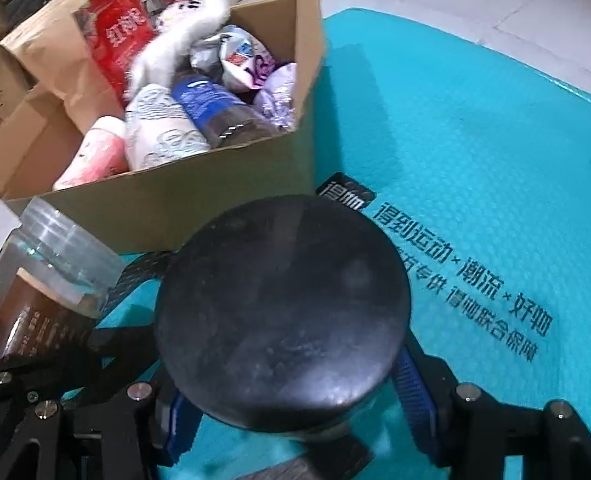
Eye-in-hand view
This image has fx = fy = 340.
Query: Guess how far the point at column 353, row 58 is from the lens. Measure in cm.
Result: approx. 33.9 centimeters
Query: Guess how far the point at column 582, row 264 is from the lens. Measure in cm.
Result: approx. 16.7 centimeters
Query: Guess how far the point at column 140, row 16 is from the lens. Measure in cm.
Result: approx. 26.0 centimeters
